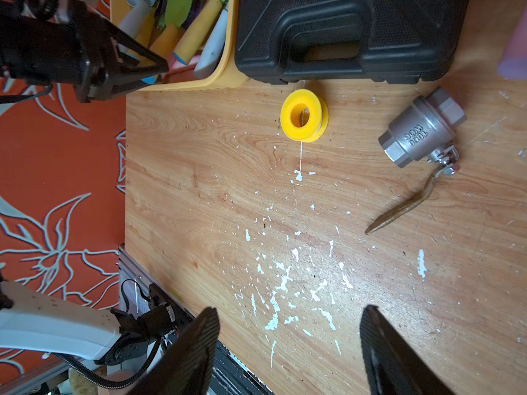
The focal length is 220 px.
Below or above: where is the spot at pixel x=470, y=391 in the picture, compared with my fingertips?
Below
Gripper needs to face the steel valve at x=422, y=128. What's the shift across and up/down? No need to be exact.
Right: 11 cm and up: 5 cm
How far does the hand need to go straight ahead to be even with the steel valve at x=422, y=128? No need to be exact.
13 cm
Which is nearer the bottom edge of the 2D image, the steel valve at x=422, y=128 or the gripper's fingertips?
The gripper's fingertips
